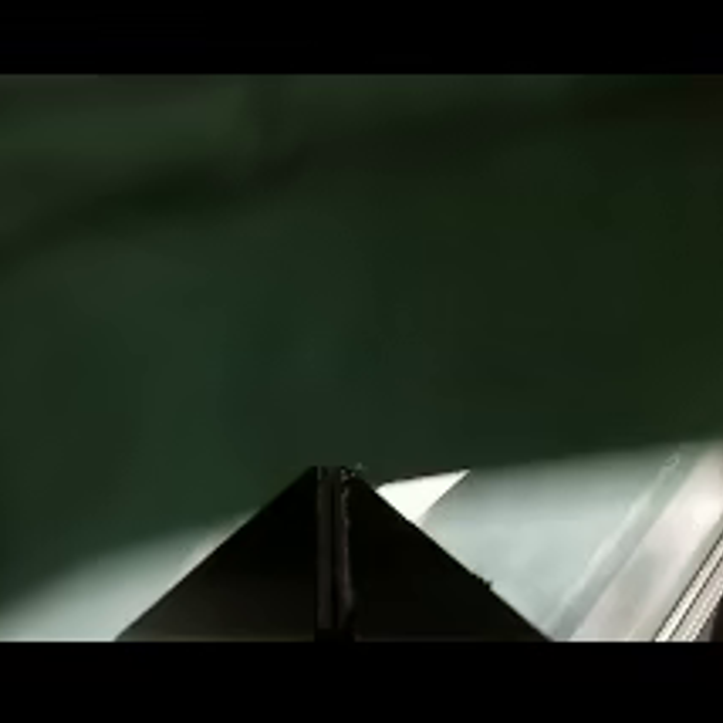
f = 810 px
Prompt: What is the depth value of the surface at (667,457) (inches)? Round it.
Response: About 19 in.

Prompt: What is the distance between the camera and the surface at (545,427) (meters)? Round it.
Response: Depth: 0.40 m.

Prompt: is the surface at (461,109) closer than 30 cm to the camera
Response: No.

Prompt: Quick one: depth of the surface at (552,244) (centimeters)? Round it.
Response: Approximately 40 cm.

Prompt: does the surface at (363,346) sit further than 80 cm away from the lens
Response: No.

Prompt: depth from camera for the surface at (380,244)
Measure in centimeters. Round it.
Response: Estimated at 33 cm.

